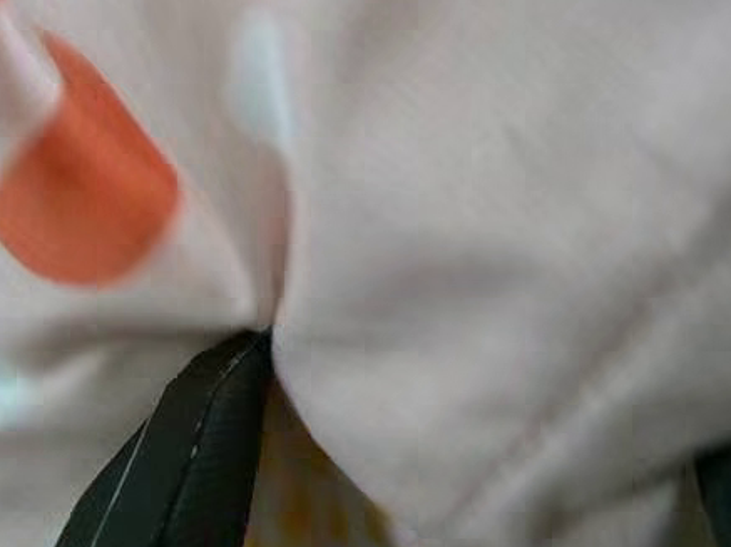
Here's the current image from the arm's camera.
What distance is the point at 429,542 from the camera at, in cm? Format: JSON -> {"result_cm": 9.1}
camera to the point at 146,159 distance pls
Measure in cm. Format: JSON -> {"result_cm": 8.6}
Give me the depth of the point at 2,171. Measure in cm. Format: JSON -> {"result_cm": 8.8}
How far does the point at 308,196 lie from the point of view of this shot, in cm? Format: JSON -> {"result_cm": 7.3}
The point at 684,407 — depth, in cm? Format: JSON -> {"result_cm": 6.8}
I want to know how far the point at 251,529 is from the camera. Measure in cm. Format: JSON -> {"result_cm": 10.4}
